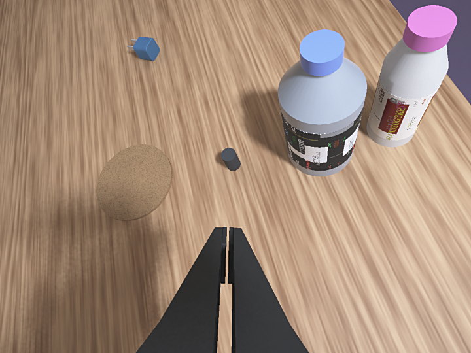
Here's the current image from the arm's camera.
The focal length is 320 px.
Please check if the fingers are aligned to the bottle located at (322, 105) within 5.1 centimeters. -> No.
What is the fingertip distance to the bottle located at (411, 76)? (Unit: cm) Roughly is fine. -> I estimate 20 centimeters.
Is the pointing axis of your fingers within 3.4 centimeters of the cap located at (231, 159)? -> Yes.
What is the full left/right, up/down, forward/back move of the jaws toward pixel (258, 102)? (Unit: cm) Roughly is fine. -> Travel 3 centimeters to the right, 4 centimeters up and 29 centimeters forward.
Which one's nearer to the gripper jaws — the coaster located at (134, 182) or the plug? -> The coaster is closer.
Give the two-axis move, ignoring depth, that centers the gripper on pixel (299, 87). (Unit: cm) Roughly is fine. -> 5 centimeters to the right and 6 centimeters up should do it.
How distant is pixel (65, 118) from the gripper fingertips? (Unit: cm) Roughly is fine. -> 42 centimeters in a straight line.
